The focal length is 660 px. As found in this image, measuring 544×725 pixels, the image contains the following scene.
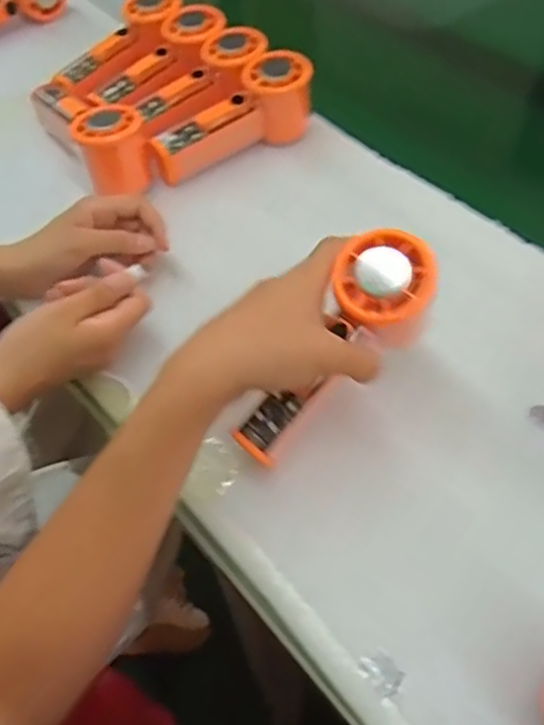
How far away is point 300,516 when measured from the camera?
0.387m

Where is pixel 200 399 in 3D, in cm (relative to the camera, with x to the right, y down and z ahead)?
(-3.5, 1.9, 32.7)

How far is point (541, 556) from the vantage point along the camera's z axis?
0.373 m

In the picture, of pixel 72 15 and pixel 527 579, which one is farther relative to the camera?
pixel 72 15

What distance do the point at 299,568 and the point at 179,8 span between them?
1.802 ft

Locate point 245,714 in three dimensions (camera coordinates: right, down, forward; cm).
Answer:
(-4.2, 55.1, 100.3)

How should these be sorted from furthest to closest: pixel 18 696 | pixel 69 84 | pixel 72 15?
pixel 72 15 → pixel 69 84 → pixel 18 696

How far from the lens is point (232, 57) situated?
60.6 cm

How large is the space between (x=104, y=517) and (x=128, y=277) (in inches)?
6.82

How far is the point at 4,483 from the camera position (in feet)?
1.254

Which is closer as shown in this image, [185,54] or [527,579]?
[527,579]

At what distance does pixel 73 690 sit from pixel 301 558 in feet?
0.459

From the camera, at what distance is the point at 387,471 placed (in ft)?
1.320

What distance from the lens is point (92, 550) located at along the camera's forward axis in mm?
335

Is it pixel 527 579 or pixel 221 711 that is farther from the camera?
pixel 221 711

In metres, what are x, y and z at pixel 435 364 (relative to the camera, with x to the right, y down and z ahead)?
(0.104, 0.002, 0.421)

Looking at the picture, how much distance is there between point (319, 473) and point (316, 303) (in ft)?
0.342

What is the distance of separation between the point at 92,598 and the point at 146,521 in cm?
4.8

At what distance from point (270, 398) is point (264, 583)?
0.348ft

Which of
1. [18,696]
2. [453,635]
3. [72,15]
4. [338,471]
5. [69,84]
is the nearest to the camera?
[18,696]

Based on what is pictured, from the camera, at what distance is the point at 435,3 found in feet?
3.166

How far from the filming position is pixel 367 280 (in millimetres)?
371

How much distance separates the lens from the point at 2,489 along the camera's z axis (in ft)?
1.254
